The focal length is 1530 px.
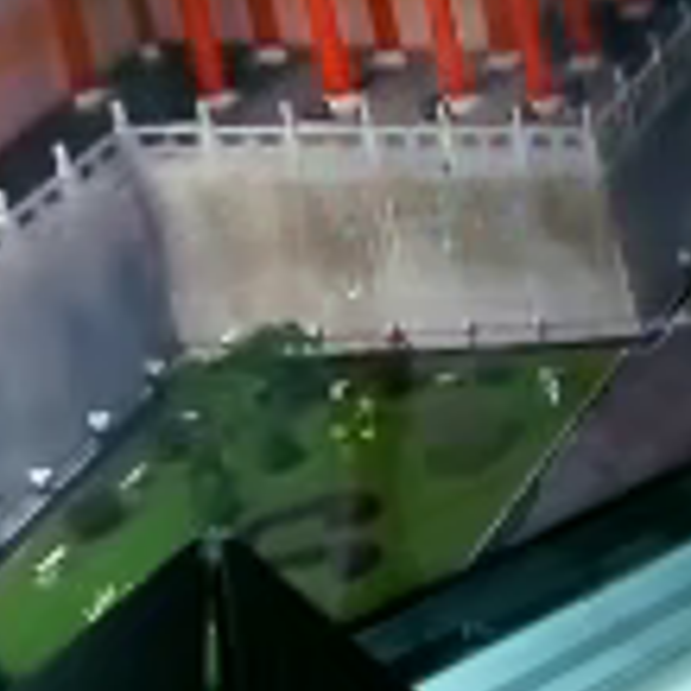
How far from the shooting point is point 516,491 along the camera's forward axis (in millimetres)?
505

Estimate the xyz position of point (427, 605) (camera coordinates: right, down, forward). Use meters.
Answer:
(0.026, 0.082, 0.487)

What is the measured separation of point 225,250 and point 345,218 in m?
0.043

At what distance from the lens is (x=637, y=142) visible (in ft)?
1.722

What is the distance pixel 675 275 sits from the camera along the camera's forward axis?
0.540 meters

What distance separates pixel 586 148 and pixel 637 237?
3.8 cm

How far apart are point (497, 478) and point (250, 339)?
0.348ft

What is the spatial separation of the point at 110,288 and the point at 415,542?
0.441 feet

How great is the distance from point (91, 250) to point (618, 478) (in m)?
0.214

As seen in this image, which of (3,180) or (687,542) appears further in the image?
(687,542)

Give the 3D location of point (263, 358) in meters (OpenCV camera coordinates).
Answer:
(-0.024, 0.004, 0.444)

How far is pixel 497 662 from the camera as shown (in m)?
0.506

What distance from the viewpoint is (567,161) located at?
50.7 cm

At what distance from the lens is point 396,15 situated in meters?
0.463

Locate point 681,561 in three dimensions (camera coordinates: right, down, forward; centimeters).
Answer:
(11.8, 7.6, 55.4)

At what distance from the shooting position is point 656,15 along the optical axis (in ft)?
1.725

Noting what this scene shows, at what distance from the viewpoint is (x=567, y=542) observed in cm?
52.1

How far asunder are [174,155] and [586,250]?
0.158 m

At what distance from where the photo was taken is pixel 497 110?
489 millimetres
